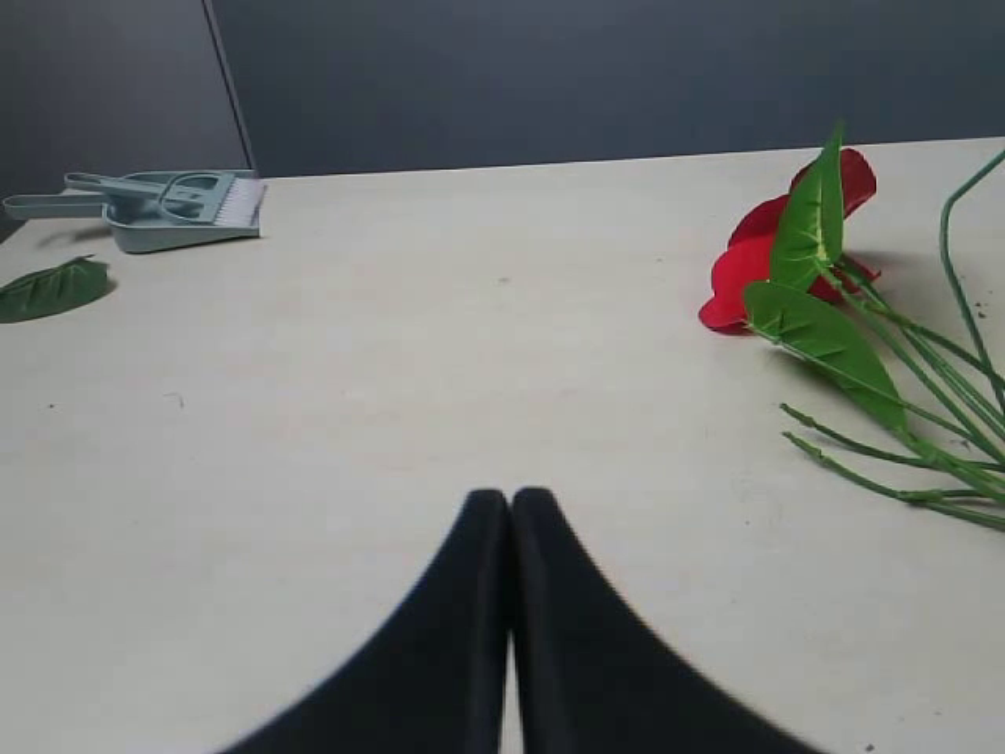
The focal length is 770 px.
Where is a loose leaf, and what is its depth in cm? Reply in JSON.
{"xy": [55, 289], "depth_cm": 49.8}
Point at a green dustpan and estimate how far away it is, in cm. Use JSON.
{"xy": [173, 211], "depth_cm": 57.0}
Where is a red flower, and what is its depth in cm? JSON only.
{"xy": [751, 274], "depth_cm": 43.2}
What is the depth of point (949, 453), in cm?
35.0
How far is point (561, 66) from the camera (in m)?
0.76
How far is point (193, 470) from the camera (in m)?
0.37
